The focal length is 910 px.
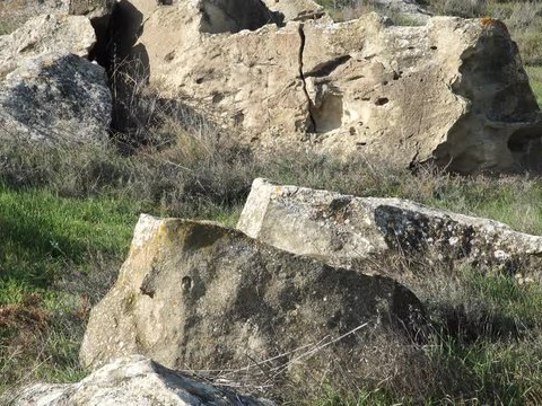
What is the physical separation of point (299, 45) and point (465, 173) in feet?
8.06

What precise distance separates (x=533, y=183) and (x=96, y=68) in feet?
16.9

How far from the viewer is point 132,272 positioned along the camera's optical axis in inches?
176

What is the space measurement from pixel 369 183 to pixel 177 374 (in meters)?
6.06

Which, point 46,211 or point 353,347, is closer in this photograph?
point 353,347

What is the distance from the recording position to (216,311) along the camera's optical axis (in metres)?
4.17

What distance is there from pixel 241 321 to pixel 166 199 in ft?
13.8

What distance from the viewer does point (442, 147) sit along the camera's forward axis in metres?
9.84

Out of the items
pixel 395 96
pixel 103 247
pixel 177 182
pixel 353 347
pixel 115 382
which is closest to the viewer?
pixel 115 382

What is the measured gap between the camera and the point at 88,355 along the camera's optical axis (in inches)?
176

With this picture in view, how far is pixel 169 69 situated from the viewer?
11.4 metres

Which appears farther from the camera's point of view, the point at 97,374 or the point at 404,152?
the point at 404,152

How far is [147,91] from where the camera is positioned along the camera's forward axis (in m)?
10.9

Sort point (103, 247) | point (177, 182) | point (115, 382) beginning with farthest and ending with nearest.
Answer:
point (177, 182), point (103, 247), point (115, 382)

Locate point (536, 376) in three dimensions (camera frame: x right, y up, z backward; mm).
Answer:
(1192, -777, -4079)

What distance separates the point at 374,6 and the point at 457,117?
11874 millimetres

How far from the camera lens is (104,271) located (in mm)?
5840

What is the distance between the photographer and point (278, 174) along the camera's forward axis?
9.31 m

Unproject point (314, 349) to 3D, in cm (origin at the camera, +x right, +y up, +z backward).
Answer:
(20, -66, -408)

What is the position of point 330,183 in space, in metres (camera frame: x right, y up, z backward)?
(0.58, 0.19, -8.92)

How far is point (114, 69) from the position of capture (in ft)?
37.7

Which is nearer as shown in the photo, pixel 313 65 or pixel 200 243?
pixel 200 243

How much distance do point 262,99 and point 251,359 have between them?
7.02 m
